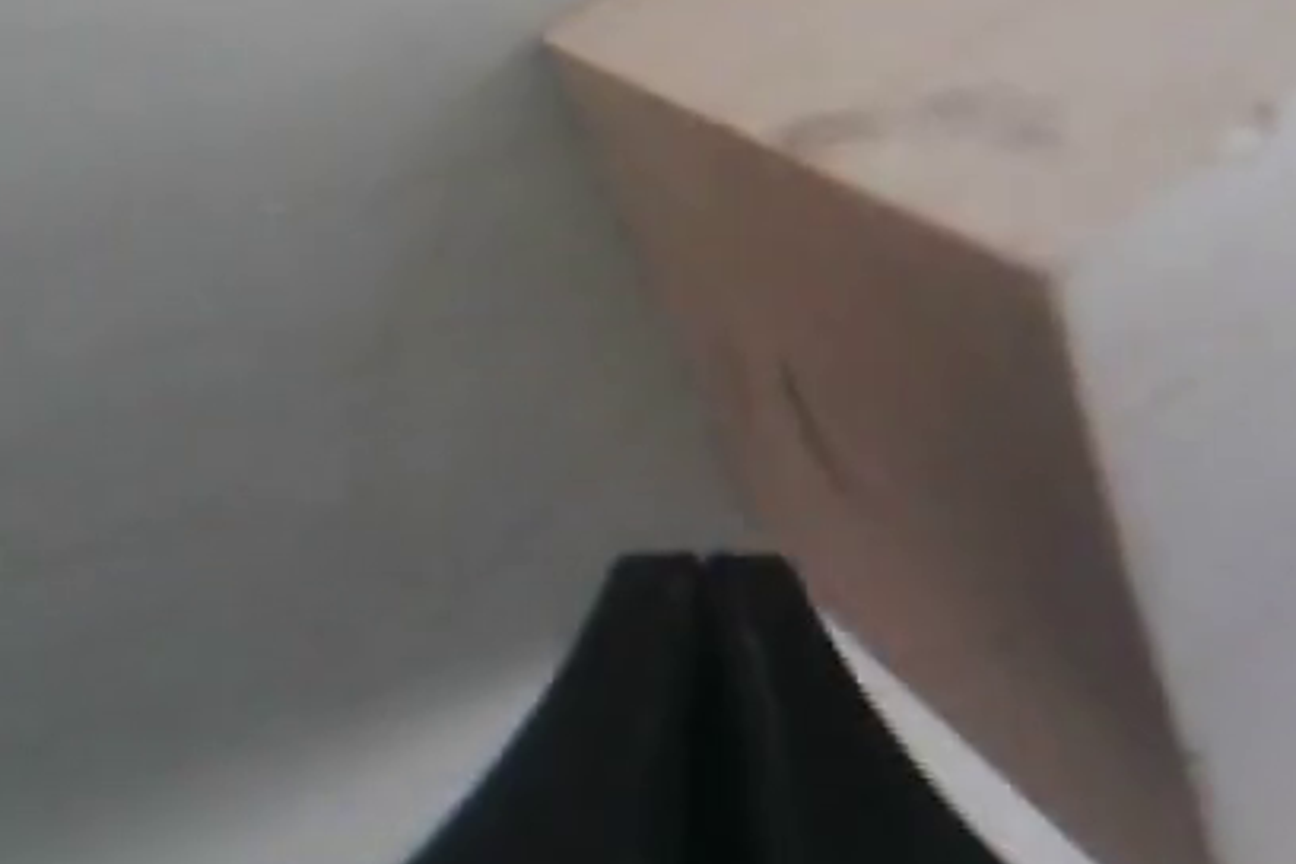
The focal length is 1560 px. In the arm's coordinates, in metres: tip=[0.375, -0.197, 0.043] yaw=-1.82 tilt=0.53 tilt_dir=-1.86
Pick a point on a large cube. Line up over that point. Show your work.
Large cube: at (1167, 185)
Where the gripper would land: (441, 382)
Gap right in the image ~ 0.016 m
Gap up in the image ~ 0.043 m
Image right, in the arm's axes = (cos(yaw), sin(yaw)) = (cos(-1.82), sin(-1.82)) = (-0.247, -0.969)
Image up, in the arm's axes = (-sin(yaw), cos(yaw)) = (0.969, -0.247)
Move = gap right * image right + gap up * image up = 0.016 * (-0.247, -0.969) + 0.043 * (0.969, -0.247) = (0.038, -0.026) m
Target = tip + move = (0.375, -0.197) + (0.038, -0.026) = (0.413, -0.223) m
Distance to move = sqrt(0.038**2 + (-0.026)**2) = 0.046 m
Already lined up (within 0.02 m)? 0.046 >= 0.02, so no
